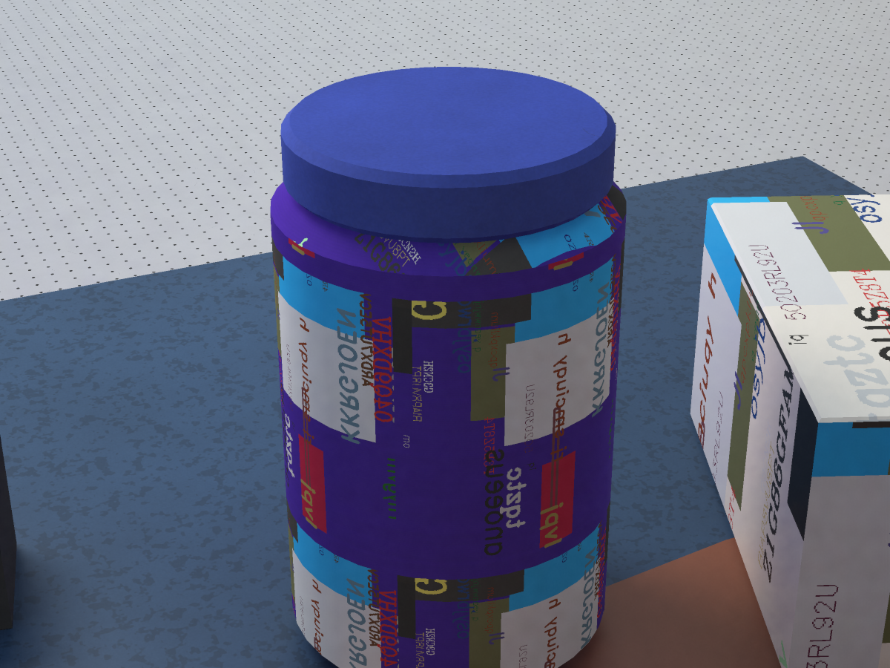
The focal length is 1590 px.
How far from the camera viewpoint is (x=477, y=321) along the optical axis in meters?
0.33

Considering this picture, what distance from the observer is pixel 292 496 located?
0.38 m

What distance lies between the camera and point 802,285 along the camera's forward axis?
412mm

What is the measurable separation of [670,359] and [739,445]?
0.10 metres

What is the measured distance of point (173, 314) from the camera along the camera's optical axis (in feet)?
1.85

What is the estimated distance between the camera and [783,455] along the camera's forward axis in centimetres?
38.3

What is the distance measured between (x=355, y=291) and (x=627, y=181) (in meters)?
2.53

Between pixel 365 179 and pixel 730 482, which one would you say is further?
pixel 730 482

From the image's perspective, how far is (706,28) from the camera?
3.65 metres

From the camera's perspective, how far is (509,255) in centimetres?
32.6

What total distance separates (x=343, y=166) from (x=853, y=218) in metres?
0.19

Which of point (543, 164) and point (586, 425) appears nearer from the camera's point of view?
point (543, 164)

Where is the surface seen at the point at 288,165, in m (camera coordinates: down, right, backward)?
(-0.036, -0.033, -0.340)

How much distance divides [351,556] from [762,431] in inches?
4.45

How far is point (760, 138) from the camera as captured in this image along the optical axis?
3012 millimetres

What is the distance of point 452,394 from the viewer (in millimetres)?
336

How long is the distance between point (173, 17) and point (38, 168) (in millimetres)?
972

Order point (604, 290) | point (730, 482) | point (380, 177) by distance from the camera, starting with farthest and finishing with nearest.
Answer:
point (730, 482) > point (604, 290) > point (380, 177)

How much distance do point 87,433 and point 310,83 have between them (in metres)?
2.87

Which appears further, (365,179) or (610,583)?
(610,583)

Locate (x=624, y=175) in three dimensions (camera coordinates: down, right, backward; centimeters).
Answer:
(-28.4, 32.1, -284.5)

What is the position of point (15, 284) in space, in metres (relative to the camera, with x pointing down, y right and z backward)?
(-0.076, -0.662, -2.448)

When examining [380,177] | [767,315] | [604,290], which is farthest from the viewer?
[767,315]
